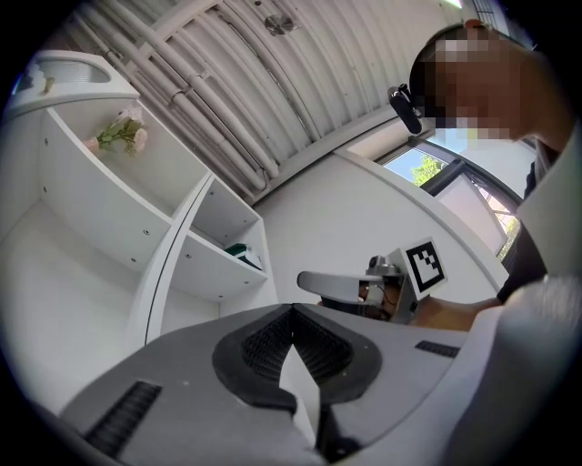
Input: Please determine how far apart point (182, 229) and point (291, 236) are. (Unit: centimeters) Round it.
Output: 77 centimeters
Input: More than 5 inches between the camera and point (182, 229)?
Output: yep
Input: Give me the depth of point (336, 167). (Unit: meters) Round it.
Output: 1.14 meters
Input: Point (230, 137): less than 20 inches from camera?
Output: nope
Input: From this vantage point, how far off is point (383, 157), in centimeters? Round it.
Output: 121 centimeters
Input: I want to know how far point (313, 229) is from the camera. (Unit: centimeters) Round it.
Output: 90 centimeters
